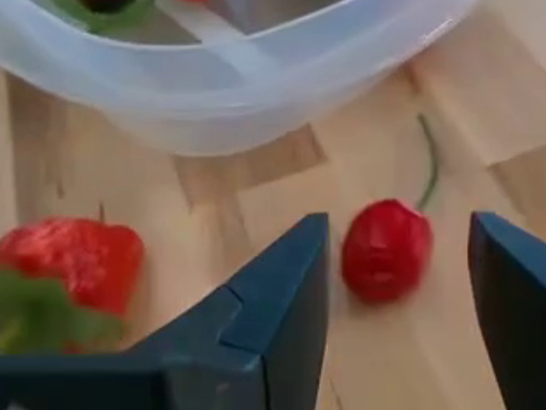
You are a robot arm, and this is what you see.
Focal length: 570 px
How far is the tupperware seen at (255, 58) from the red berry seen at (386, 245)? 5.5 cm
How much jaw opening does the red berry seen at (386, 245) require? 2.2 cm
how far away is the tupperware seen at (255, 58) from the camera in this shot 13.4 cm
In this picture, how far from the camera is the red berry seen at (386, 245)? 14.0 cm
